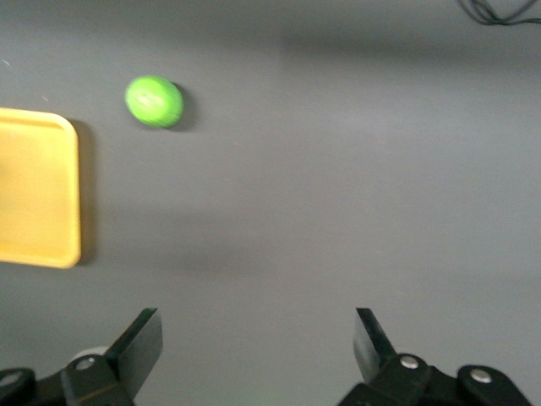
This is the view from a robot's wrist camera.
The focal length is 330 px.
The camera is 22 in above the work surface.
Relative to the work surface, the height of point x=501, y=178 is 0 in.
